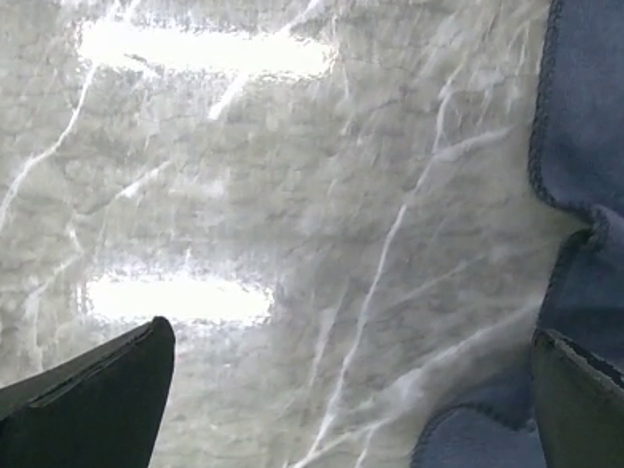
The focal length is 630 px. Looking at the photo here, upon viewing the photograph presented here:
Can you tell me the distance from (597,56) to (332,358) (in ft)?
0.502

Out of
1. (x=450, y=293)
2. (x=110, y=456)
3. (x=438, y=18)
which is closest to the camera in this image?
(x=110, y=456)

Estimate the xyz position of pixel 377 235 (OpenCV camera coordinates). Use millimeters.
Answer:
(25, 1, 240)

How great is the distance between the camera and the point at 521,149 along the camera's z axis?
231mm

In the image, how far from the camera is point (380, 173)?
0.235 meters

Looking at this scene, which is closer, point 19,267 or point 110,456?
point 110,456

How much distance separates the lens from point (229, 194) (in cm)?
24.0

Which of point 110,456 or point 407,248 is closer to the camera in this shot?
point 110,456

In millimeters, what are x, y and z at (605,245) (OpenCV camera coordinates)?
(98, 4, 200)

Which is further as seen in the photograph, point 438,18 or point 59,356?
point 59,356

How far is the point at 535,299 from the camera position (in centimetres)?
24.2

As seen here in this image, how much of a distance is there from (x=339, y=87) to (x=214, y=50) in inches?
1.81

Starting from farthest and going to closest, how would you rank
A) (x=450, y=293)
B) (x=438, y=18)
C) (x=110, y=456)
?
(x=450, y=293), (x=438, y=18), (x=110, y=456)

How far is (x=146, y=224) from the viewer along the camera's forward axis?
0.244 metres

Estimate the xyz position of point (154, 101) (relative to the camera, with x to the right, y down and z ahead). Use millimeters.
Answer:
(-56, -48, 234)

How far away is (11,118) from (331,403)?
0.161 meters

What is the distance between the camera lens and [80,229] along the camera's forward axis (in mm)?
246

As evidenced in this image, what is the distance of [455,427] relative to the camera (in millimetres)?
254

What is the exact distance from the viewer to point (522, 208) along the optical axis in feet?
0.771

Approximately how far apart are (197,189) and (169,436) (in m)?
0.104

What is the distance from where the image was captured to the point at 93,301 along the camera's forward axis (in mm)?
251

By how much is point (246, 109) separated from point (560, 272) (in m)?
0.136

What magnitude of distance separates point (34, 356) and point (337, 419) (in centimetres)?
12.4
